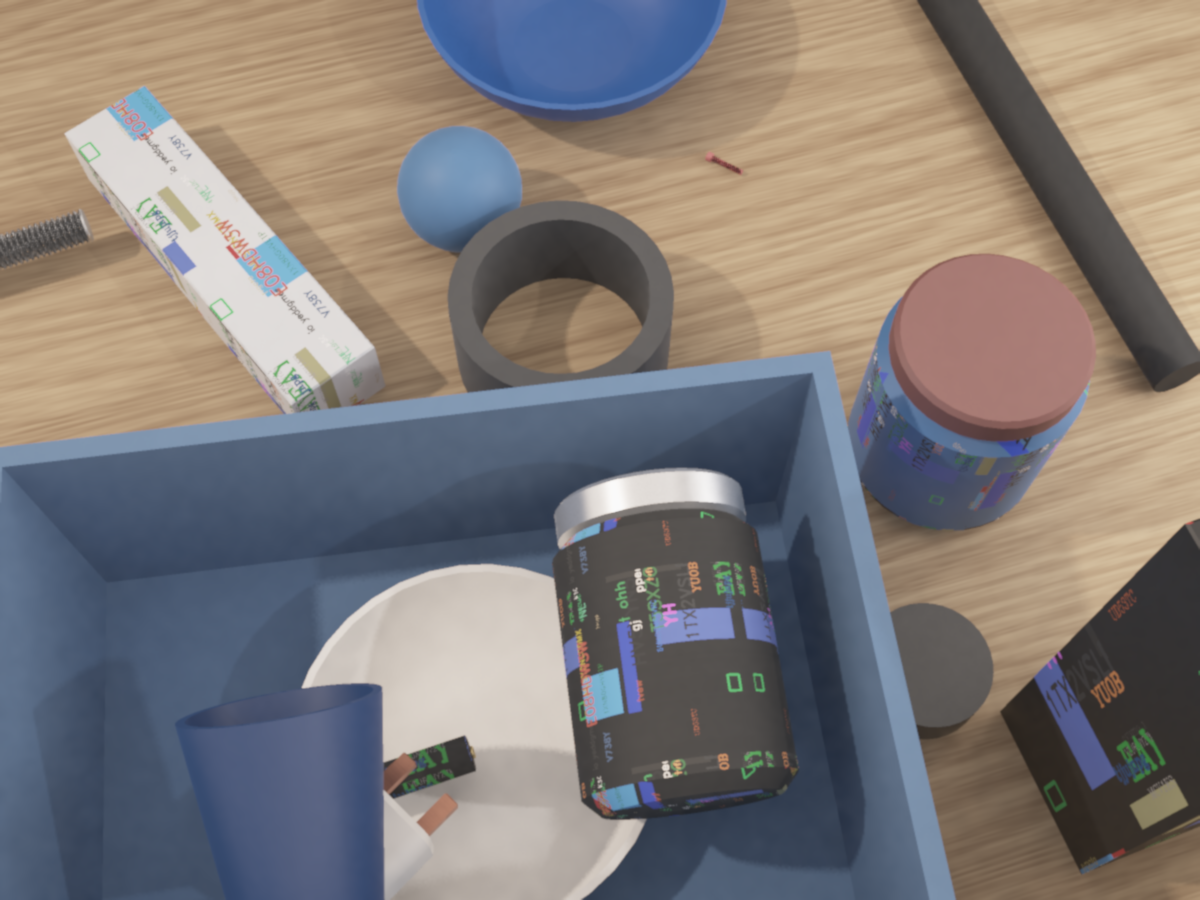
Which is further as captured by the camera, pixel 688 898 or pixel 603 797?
pixel 688 898

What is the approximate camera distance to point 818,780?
1.858ft

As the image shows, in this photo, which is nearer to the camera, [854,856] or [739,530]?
[739,530]

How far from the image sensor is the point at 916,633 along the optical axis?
574 mm

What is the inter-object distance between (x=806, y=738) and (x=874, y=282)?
21.9 cm

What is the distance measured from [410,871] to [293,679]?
0.363 feet

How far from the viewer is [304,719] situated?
1.438 ft

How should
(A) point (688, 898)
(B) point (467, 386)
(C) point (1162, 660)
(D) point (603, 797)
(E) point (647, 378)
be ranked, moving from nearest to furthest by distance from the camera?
1. (C) point (1162, 660)
2. (D) point (603, 797)
3. (E) point (647, 378)
4. (A) point (688, 898)
5. (B) point (467, 386)

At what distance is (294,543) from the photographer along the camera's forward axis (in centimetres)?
58.9

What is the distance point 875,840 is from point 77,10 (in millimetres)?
564

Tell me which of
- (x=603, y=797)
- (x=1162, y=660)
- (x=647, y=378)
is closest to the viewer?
(x=1162, y=660)

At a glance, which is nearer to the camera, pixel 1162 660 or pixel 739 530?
pixel 1162 660

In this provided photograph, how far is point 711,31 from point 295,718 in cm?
39.2

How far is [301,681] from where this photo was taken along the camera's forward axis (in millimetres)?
583

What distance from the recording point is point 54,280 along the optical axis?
66.6 cm

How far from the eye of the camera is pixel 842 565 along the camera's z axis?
0.500 m

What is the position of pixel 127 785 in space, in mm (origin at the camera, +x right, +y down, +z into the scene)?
(-186, 132, 565)

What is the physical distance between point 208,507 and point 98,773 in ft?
0.377

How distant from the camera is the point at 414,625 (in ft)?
1.889

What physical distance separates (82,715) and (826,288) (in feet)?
1.213

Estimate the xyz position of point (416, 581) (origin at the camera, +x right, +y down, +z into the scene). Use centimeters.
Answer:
(-7.3, 5.2, 56.8)

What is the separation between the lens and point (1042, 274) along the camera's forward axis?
55.2 centimetres

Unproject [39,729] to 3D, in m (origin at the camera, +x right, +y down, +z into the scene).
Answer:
(-0.196, 0.098, 0.501)
